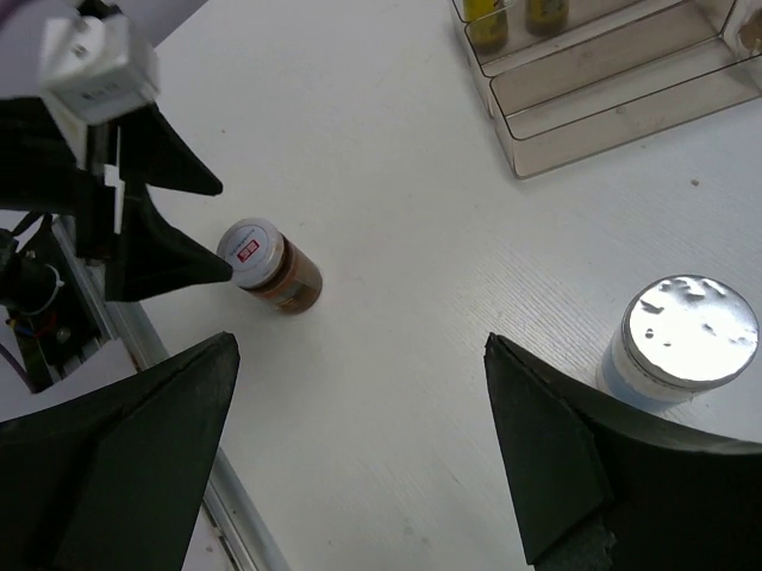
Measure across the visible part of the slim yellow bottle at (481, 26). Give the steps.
Real size ≈ 4.2 cm
Edges: (468, 28), (506, 23)
Size in pixels = sqrt((506 - 468)^2 + (28 - 23)^2) = 38 px
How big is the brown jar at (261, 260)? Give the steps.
Real size ≈ 10.8 cm
Edges: (228, 230), (310, 306)
Size in pixels = sqrt((310 - 228)^2 + (306 - 230)^2) = 112 px
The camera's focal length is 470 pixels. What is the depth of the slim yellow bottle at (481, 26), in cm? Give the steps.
Depth = focal length * real size / size in pixels = 470 * 4.2 / 38 = 51.9 cm
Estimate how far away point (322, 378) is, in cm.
44.3
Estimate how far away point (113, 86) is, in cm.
22.2
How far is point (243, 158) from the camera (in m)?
0.576
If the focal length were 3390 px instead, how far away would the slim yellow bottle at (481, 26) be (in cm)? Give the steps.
Depth = focal length * real size / size in pixels = 3390 * 4.2 / 38 = 374.7 cm
